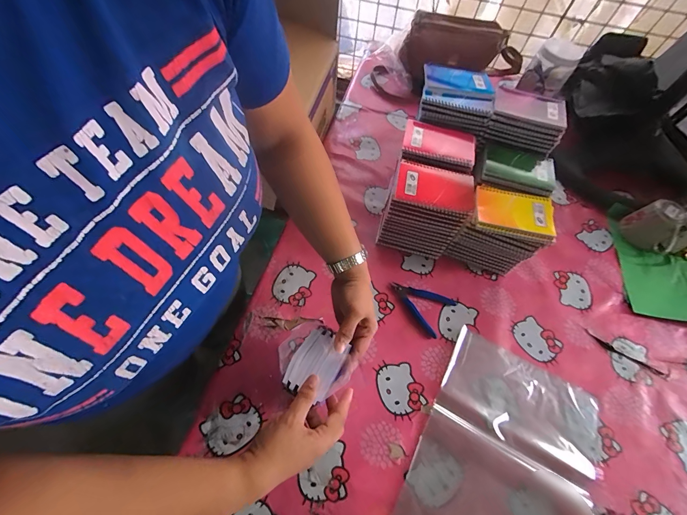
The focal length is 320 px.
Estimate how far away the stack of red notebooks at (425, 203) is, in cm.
61.7
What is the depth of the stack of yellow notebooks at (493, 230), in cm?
61.6
